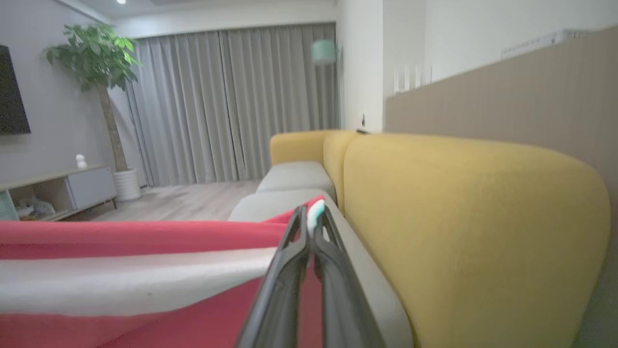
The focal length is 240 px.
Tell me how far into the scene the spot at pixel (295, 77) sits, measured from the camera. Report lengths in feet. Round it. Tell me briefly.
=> Roughly 11 ft from the viewpoint.
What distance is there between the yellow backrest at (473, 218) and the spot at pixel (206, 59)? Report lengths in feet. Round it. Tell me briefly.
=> Looks like 12 ft.
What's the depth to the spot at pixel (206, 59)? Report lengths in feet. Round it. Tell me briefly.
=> Around 10 ft.
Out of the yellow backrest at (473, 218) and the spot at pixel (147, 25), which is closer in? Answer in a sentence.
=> The yellow backrest at (473, 218) is closer.
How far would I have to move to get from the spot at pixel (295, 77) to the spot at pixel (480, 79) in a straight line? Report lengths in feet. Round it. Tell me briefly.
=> About 10 ft.
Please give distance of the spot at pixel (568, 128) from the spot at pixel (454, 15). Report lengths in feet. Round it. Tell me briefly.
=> Roughly 3 ft in a straight line.
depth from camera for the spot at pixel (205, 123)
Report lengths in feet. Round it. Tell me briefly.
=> 11 ft from the camera.
